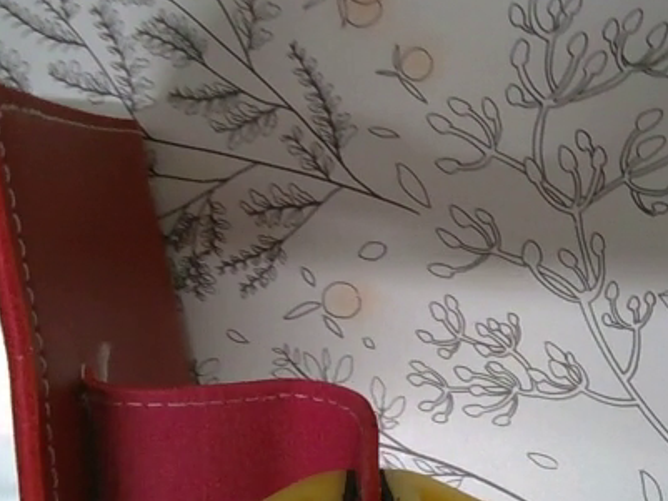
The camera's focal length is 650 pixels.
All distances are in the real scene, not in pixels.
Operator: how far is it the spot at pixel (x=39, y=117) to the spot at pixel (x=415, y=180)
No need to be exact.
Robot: Measured in 3D, the distance from the spot at pixel (x=39, y=117) to the spot at pixel (x=415, y=180) is 3 in.
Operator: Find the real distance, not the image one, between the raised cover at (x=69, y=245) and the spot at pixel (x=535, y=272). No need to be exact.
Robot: Measured point to point, the raised cover at (x=69, y=245) and the spot at pixel (x=535, y=272) are 4 in apart.
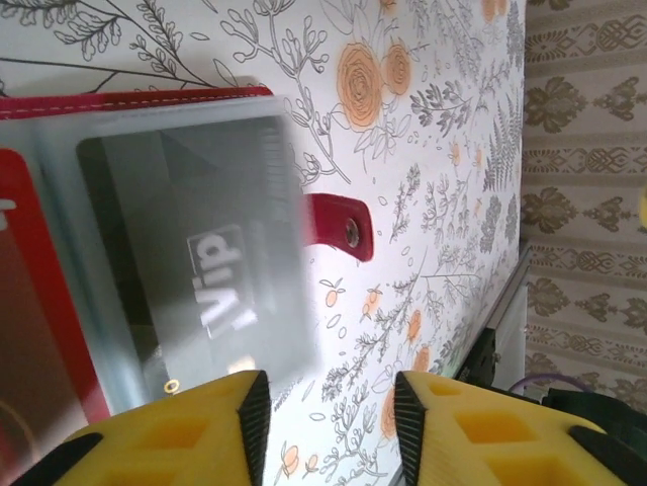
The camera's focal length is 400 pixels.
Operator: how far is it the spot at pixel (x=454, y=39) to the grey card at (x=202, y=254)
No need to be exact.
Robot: Measured in 3D, the distance from the spot at pixel (x=454, y=39) to the grey card at (x=202, y=254) is 10 in.
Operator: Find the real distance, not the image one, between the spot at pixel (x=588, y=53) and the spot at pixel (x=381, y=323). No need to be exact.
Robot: Measured point to point, the spot at pixel (x=588, y=53) and the spot at pixel (x=381, y=323) are 17 in apart.
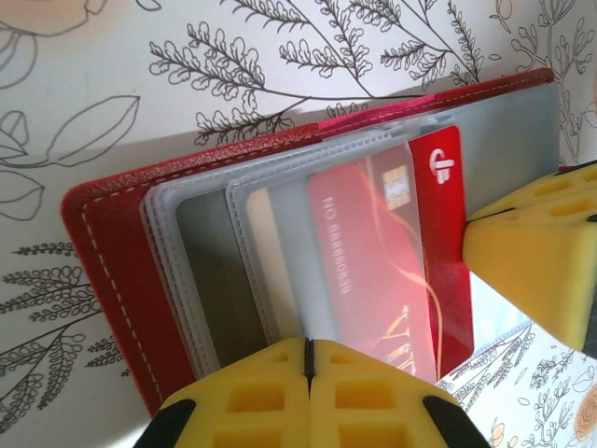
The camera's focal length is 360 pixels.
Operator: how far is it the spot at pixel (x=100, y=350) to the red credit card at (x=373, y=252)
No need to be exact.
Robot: Measured in 3D, the distance from the spot at pixel (x=100, y=350) to the red credit card at (x=373, y=252) is 3 in.
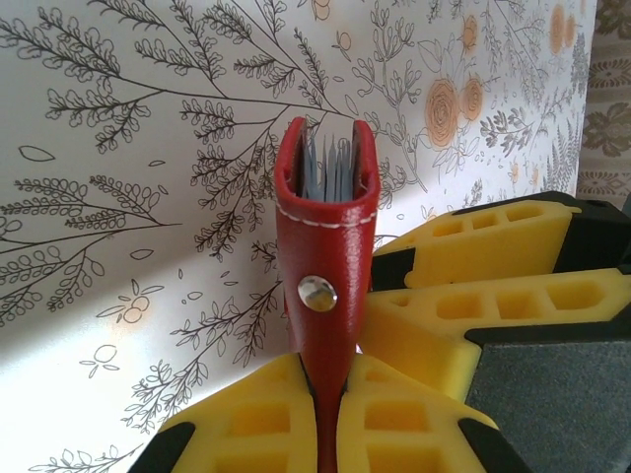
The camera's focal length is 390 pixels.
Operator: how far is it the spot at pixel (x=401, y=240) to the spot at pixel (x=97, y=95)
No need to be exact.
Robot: Measured in 3D, the distance from the spot at pixel (x=401, y=240) to the spot at pixel (x=97, y=95) is 4 in.
